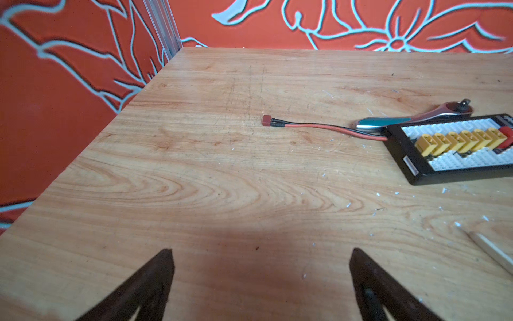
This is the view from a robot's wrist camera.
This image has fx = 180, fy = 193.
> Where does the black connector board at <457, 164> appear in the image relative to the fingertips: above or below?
Above.
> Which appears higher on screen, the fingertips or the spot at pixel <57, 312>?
The fingertips.
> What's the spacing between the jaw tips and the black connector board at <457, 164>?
21.0 centimetres.
